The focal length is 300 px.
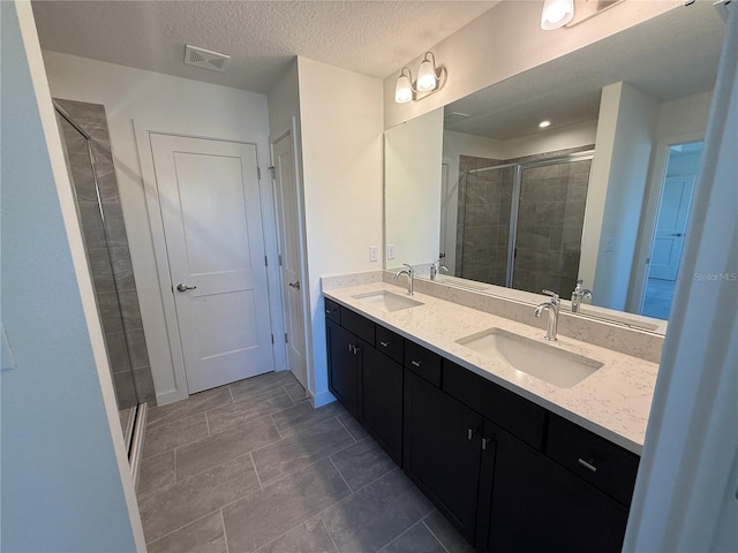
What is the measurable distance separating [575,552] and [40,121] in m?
1.88

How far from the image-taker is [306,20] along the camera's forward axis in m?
1.55

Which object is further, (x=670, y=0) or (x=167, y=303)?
(x=167, y=303)

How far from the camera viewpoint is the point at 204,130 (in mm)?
2295

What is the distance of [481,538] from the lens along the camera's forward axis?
1211 mm

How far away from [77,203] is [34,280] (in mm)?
1594

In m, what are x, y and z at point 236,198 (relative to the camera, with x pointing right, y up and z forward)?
(-1.10, 0.65, 2.49)

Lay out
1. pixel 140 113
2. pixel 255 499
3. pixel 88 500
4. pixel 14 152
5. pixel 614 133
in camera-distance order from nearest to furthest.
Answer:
pixel 14 152 < pixel 88 500 < pixel 614 133 < pixel 255 499 < pixel 140 113

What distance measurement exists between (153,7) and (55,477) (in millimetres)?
1953

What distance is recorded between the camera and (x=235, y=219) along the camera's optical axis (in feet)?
8.22

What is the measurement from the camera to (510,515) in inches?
42.9

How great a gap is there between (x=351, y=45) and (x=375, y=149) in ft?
2.20

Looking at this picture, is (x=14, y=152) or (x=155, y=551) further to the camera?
(x=155, y=551)

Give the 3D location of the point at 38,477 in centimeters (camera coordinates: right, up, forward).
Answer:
(-90, -55, 82)

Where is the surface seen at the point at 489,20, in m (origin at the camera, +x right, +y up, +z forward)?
(0.61, 1.30, 1.52)

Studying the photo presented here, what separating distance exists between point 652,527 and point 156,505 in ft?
6.81

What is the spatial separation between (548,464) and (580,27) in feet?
5.50

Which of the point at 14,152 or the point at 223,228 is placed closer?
the point at 14,152

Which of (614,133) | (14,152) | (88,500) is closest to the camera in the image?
(14,152)

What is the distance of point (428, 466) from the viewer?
146cm

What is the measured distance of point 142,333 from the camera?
228 cm

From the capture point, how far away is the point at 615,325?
48.3 inches

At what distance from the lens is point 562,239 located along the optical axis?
1.45m
